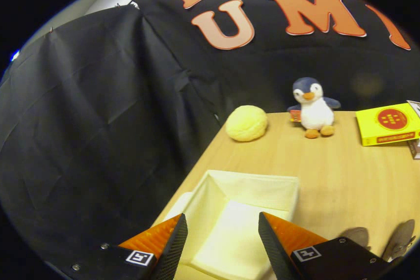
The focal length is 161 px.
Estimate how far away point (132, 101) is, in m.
0.78
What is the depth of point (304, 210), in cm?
32.8
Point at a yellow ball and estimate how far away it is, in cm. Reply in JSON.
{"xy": [247, 123], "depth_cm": 57.0}
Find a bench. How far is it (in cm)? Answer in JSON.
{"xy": [342, 184], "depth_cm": 32.4}
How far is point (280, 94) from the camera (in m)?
0.71
